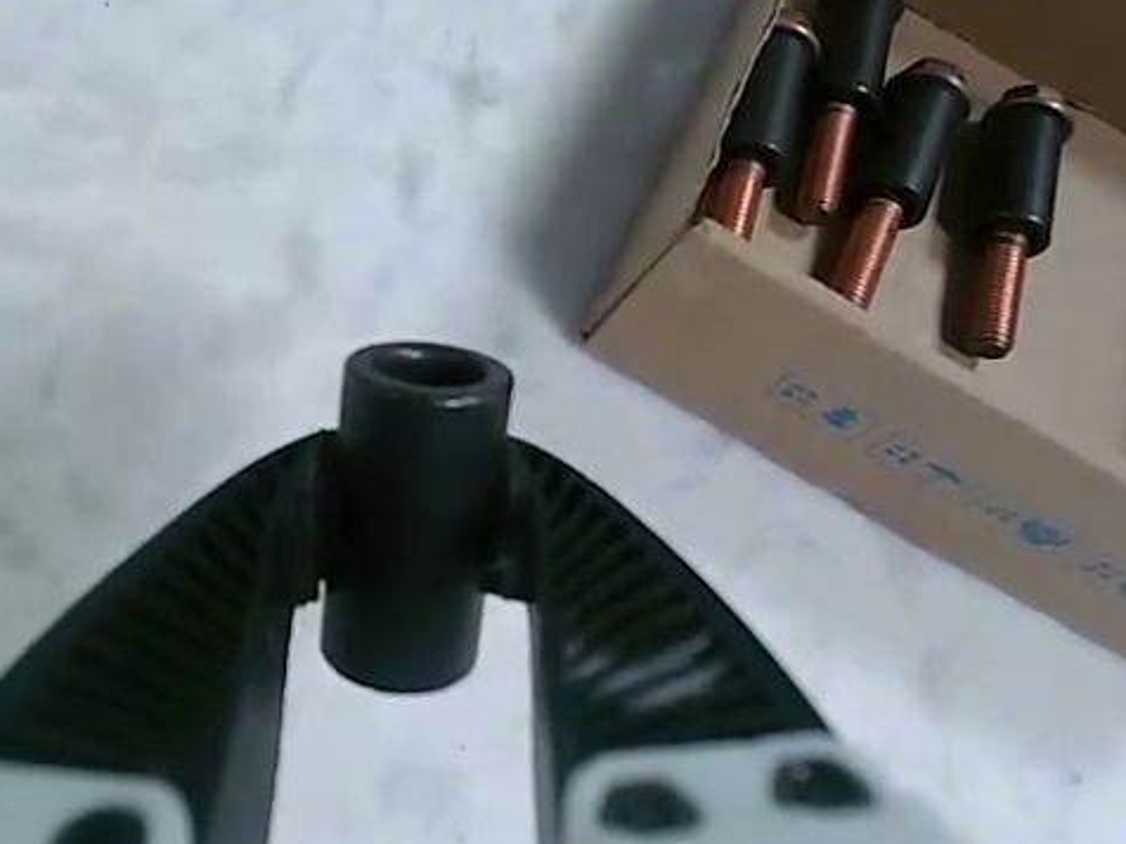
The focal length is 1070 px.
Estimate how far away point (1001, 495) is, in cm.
19.0
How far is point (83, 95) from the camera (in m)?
0.232
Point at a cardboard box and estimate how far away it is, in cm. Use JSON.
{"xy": [878, 429], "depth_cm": 19.4}
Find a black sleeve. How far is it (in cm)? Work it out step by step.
Location: (412, 526)
Edge pixels: (341, 512), (504, 524)
Apparent size = sqrt((504 - 341)**2 + (524 - 512)**2) = 163 px
True size ~ 1.9 cm
Distance from the camera = focal length * true size / apparent size = 1070 * 1.9 / 163 = 12.5 cm
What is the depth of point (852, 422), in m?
0.195
